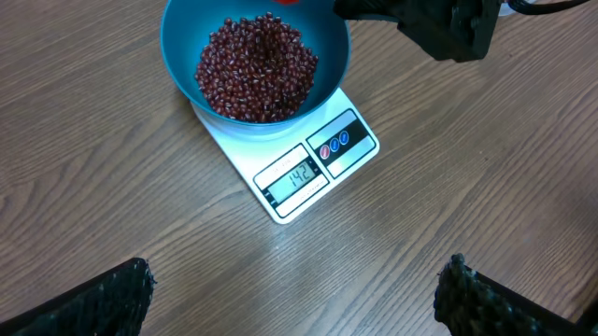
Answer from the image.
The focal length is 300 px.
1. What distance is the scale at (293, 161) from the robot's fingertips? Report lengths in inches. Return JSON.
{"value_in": 9.5}
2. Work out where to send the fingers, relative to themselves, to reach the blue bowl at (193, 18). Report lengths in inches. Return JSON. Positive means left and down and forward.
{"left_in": 4.1, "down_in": -3.0, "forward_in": 10.1}
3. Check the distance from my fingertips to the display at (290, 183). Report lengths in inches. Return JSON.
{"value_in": 9.3}
